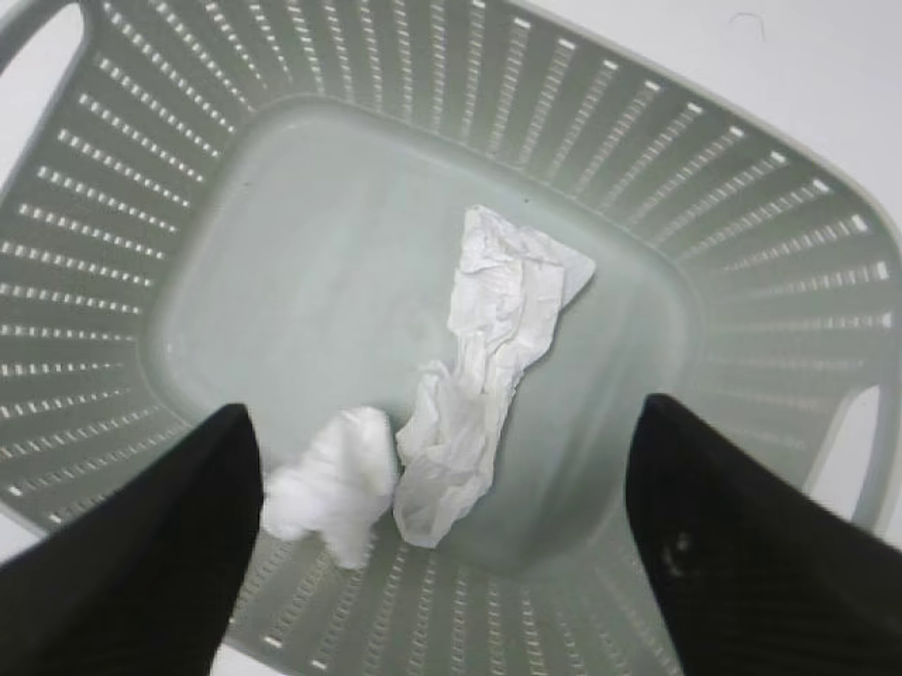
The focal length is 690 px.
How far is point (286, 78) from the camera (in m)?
0.232
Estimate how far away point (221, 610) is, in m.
0.104
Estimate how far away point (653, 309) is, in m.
0.243
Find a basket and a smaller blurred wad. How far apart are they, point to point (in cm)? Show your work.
Basket: pixel (733, 254), depth ≈ 21.3 cm
Smaller blurred wad: pixel (331, 480), depth ≈ 22.5 cm
Gap in the image plane ≈ 14.5 cm
Depth gap = 22.5 − 21.3 = 1.2 cm
Straight-line distance = √(gap in the image plane² + depth gap²) = √(14.5² + 1.2²) = 14.5 cm
